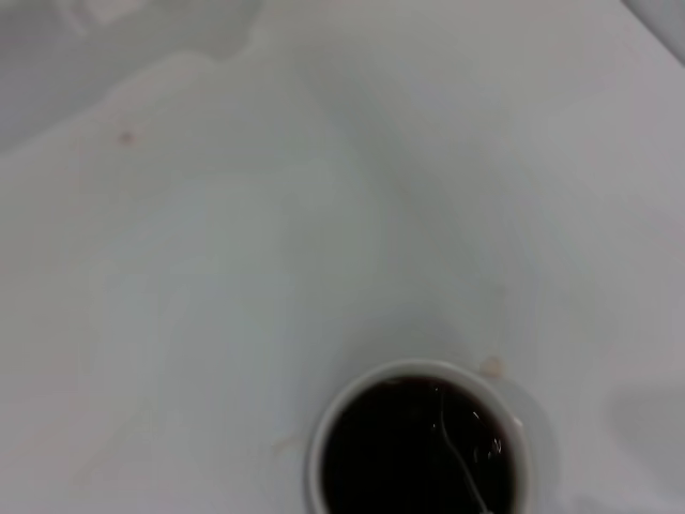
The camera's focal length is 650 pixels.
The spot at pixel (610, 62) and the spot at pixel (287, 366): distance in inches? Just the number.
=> 10.6
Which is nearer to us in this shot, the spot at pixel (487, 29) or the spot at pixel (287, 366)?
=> spot at pixel (287, 366)
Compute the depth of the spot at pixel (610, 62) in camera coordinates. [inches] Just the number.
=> 15.8
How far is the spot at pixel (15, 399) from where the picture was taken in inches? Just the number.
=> 13.0
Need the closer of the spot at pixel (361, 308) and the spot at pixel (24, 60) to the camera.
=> spot at pixel (361, 308)
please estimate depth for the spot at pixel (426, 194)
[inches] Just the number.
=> 14.6
